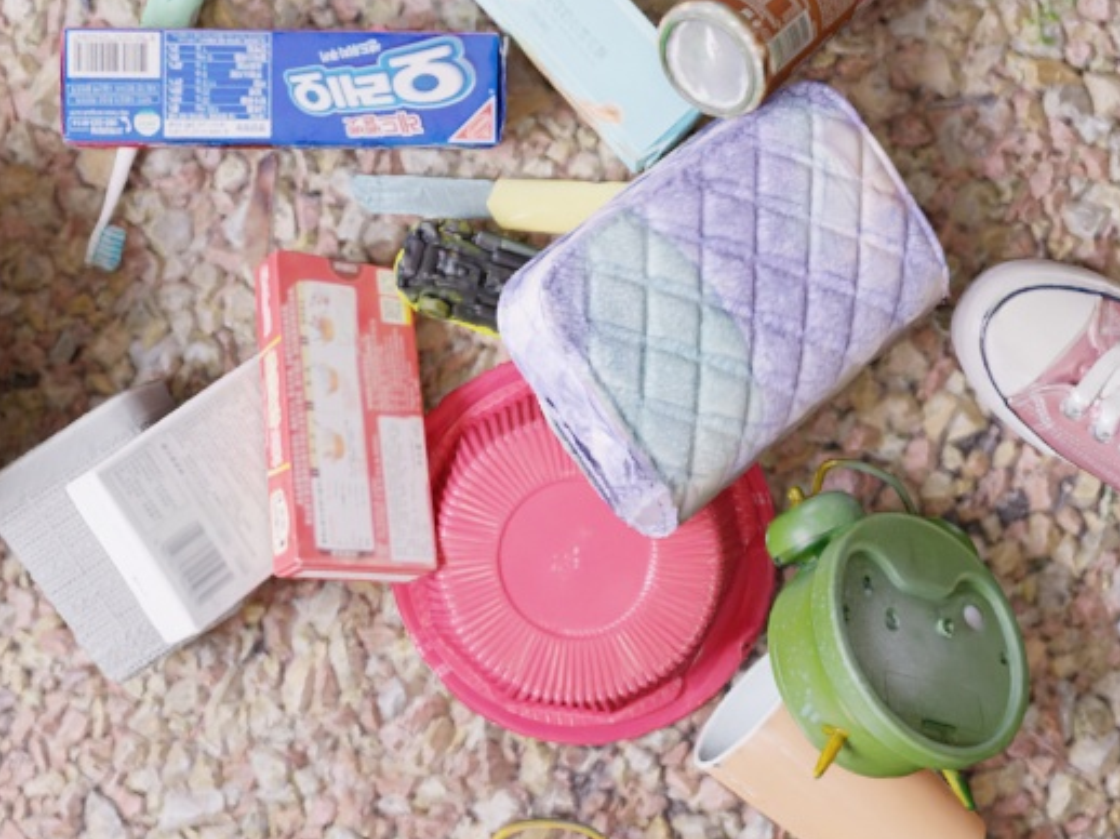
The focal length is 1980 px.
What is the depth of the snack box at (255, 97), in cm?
94.2
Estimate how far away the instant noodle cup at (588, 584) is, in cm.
94.1
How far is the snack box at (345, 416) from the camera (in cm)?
92.4
